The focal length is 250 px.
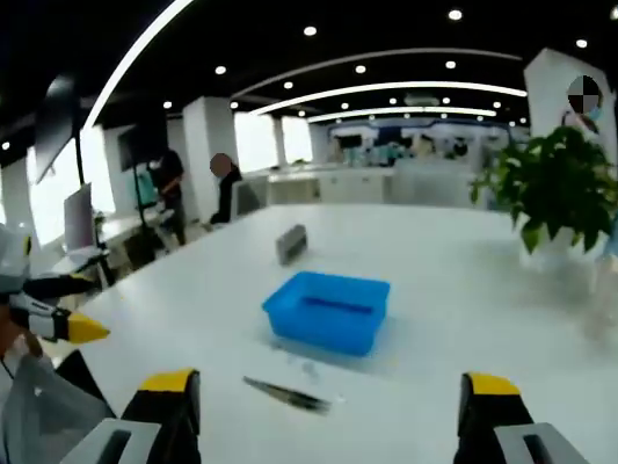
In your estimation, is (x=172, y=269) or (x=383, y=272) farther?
(x=172, y=269)

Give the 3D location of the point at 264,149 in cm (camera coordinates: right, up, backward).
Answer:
(-108.3, 201.9, -567.9)

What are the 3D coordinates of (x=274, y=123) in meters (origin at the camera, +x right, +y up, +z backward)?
(-0.907, 2.745, -5.754)

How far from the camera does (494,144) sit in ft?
12.723

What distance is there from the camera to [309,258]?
0.627 m

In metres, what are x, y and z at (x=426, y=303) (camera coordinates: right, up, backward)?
(0.201, -0.121, -0.376)

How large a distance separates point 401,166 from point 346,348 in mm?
1587

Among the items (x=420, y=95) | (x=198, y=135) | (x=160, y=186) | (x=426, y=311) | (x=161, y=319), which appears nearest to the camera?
(x=426, y=311)

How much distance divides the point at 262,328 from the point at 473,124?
20.112ft

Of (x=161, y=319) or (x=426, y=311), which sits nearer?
(x=426, y=311)

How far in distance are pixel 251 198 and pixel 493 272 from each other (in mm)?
1842

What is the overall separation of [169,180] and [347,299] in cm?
259.0

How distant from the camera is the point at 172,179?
2352 millimetres

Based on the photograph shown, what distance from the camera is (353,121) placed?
536.3cm

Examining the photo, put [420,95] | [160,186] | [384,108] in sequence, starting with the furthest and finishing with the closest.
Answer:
[384,108], [420,95], [160,186]

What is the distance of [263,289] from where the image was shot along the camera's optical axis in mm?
500

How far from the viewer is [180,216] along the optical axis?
2519 millimetres

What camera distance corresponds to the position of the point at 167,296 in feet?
1.677

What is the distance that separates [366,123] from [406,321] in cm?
571.9

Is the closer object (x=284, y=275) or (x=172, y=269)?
(x=284, y=275)

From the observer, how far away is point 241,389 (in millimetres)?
257

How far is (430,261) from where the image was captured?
1.699ft

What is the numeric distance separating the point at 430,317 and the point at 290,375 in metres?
0.234
